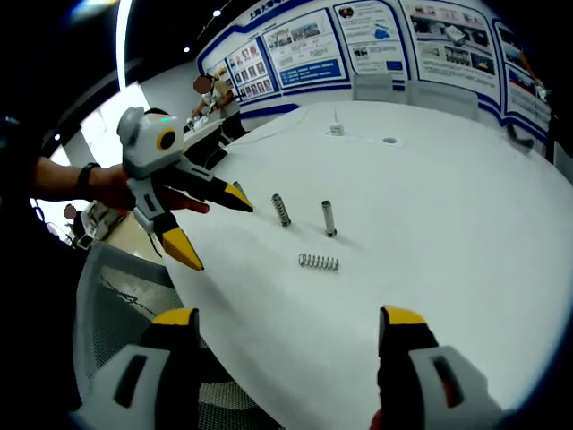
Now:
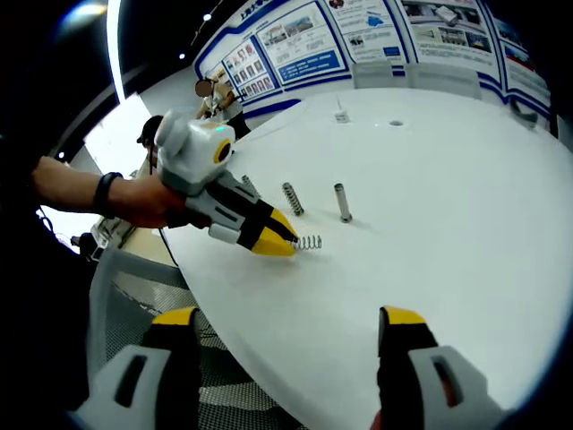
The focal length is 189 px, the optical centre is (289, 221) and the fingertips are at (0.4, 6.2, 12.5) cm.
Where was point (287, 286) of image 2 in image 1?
[274, 292]
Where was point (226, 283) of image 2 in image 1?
[212, 285]
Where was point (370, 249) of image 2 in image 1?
[352, 265]
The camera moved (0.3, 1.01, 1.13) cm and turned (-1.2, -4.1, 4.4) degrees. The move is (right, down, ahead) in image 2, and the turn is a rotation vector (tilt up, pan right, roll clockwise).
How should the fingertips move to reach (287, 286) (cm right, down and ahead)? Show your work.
Same point in image 1: (274, 292)
Lens distortion: small
Corrected for the turn = (274, 292) rotated by (1.2, 4.1, -4.4) degrees = (293, 288)
Shift in x = 293 - 287 = 6 px, too small to triangulate
Estimated depth ≈ 22.1 cm
Right of the camera ≈ -0.3 cm
Down from the camera ≈ 7.8 cm
Offset = (right, down, depth) - fingertips = (-0.3, 7.8, 22.1) - (0.4, 6.2, 12.5) = (-0.7, 1.6, 9.6) cm
Would the fingertips close on that exact spot? no
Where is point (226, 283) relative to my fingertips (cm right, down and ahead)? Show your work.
Same point in image 1: (212, 285)
Lens distortion: small
Corrected for the turn = (212, 285) rotated by (1.2, 4.1, -4.4) degrees = (233, 284)
Shift in x = 233 - 226 = 7 px, too small to triangulate
Estimated depth ≈ 26.0 cm
Right of the camera ≈ -9.5 cm
Down from the camera ≈ 9.2 cm
Offset = (right, down, depth) - fingertips = (-9.5, 9.2, 26.0) - (0.4, 6.2, 12.5) = (-9.9, 3.0, 13.5) cm
Would the fingertips close on that exact spot? no
